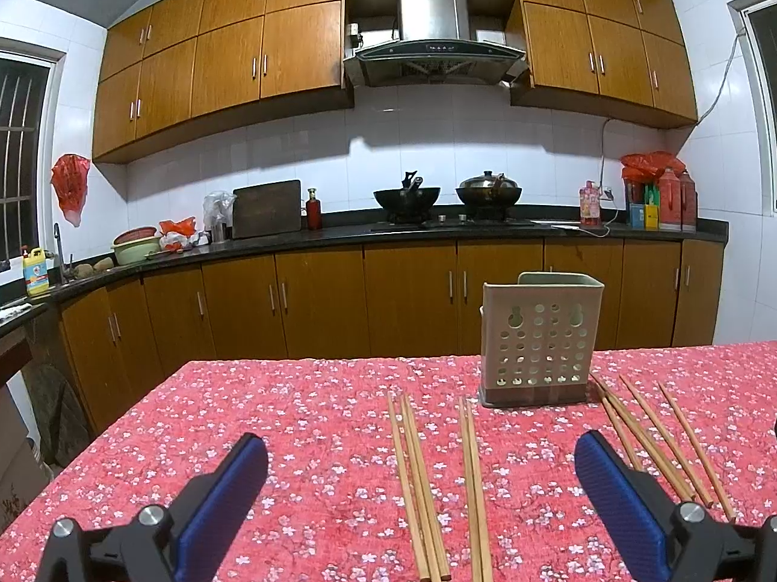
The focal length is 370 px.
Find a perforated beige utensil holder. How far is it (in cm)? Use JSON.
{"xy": [540, 323], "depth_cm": 37.9}
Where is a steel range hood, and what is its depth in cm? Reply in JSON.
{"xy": [436, 49], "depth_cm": 130.2}
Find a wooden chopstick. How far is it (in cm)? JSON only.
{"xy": [707, 463], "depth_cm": 26.2}
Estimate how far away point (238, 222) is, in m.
1.831
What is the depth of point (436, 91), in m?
1.745
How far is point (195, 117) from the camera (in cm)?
137.3
